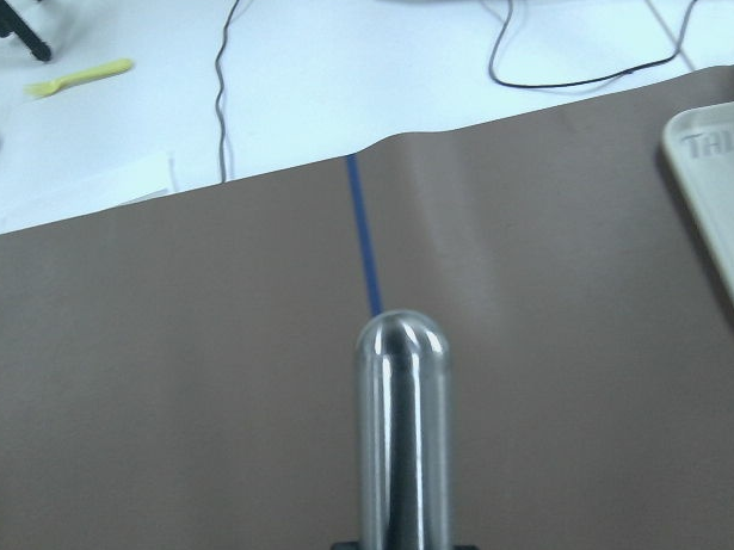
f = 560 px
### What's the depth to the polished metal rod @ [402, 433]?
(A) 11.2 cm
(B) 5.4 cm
(A) 11.2 cm

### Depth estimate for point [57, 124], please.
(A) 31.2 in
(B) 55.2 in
(A) 31.2 in

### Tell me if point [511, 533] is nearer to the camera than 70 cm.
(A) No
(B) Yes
(B) Yes

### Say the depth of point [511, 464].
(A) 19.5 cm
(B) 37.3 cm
(B) 37.3 cm

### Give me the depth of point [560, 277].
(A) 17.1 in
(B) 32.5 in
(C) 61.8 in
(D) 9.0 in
(A) 17.1 in

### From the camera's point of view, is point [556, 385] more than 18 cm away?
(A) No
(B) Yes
(B) Yes

